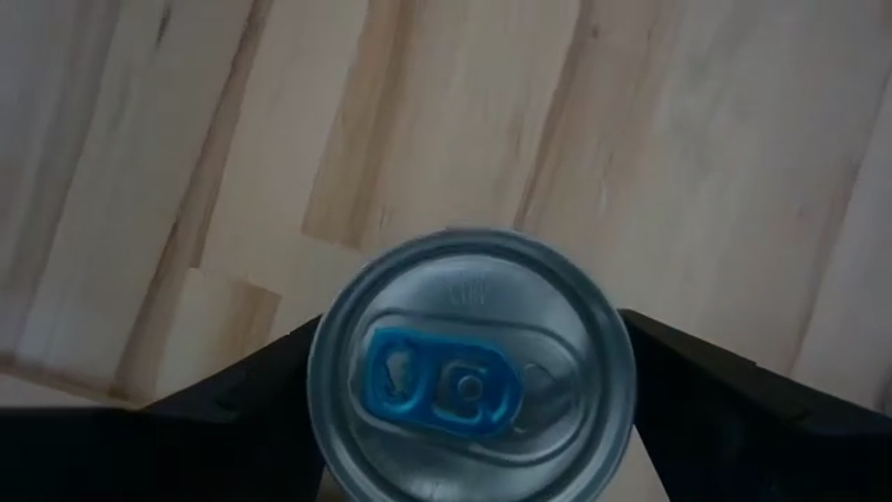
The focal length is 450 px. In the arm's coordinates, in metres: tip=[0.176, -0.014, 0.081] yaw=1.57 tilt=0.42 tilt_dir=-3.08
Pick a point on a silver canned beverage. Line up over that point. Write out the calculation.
Silver canned beverage: pixel (471, 381)
Going straight down, the gripper lands at: (490, 333)
Error right in the image ≈ -0.005 m
Error up in the image ≈ -0.005 m
Image right, in the arm's axes = (cos(yaw), sin(yaw)) = (cos(1.57), sin(1.57)) = (0.001, 1.000)
Image up, in the arm's axes = (-sin(yaw), cos(yaw)) = (-1.000, 0.001)
Move = error right × image right + error up × image up = -0.005 × (0.001, 1.000) + (-0.005) × (-1.000, 0.001) = (0.005, -0.005) m
Target = tip + move = (0.176, -0.014) + (0.005, -0.005) = (0.181, -0.019) m
Distance to move = √(0.005² + (-0.005)²) = 0.007 m
Lined up before the move (within 0.02 m)? 0.007 < 0.02, so yes
